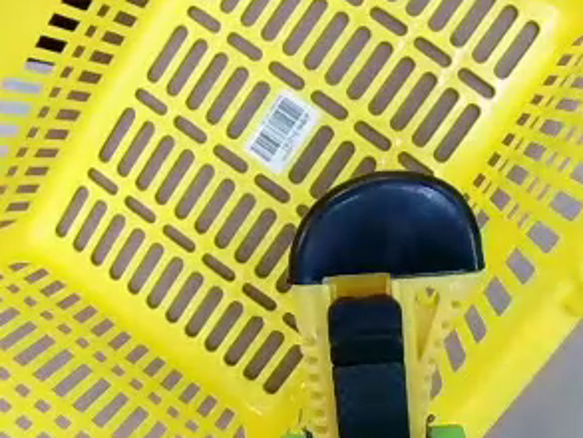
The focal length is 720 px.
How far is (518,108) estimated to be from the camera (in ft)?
1.132

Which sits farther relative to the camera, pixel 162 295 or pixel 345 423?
pixel 162 295

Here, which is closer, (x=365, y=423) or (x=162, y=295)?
(x=365, y=423)

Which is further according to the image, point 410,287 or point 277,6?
point 277,6

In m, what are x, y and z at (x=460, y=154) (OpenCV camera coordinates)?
(0.086, -0.034, 0.361)

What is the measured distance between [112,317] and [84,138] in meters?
0.103

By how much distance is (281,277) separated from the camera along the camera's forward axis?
389 millimetres

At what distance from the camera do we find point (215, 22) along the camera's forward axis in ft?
1.246

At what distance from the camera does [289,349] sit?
1.291ft

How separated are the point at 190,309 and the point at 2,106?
155 millimetres

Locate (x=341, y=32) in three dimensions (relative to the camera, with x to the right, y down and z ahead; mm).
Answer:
(25, -97, 365)

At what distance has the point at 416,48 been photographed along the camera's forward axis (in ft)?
1.177

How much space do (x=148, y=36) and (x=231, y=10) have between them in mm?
48

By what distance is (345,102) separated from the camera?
0.369 meters

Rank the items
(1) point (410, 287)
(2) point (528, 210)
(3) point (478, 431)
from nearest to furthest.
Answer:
1. (1) point (410, 287)
2. (3) point (478, 431)
3. (2) point (528, 210)

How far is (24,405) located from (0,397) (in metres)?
0.012

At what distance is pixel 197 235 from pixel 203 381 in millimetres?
82

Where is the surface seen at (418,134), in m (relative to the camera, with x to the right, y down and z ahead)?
(0.066, -0.044, 0.370)

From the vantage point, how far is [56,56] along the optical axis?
0.329 metres

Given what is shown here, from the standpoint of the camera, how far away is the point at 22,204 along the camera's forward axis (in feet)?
1.271

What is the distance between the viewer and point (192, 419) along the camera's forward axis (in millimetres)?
364

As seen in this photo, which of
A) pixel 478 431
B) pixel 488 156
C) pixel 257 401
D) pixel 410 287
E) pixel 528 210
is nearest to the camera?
pixel 410 287
